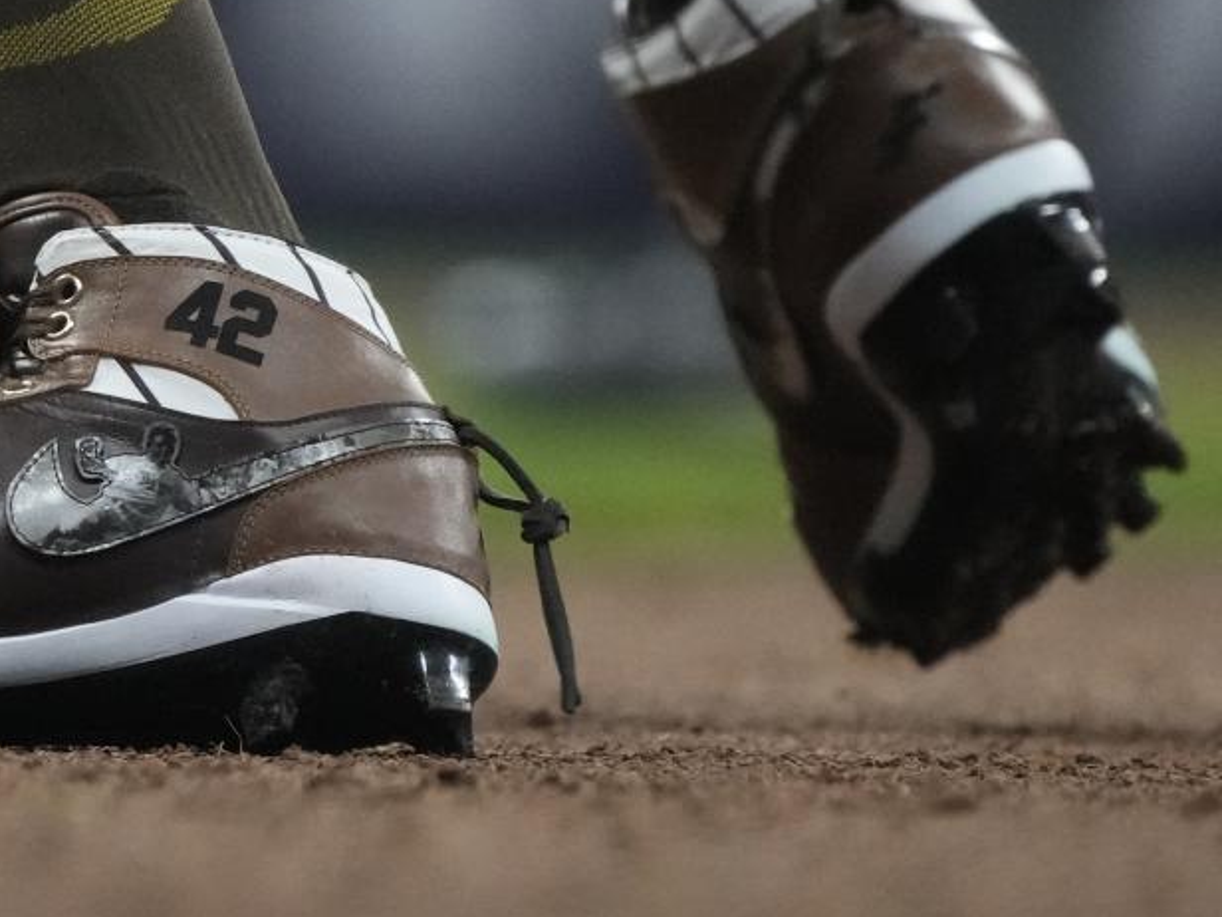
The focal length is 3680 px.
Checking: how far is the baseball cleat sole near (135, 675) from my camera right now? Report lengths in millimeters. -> 1052 millimetres.
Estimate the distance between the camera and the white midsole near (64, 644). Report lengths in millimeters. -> 1048 millimetres.
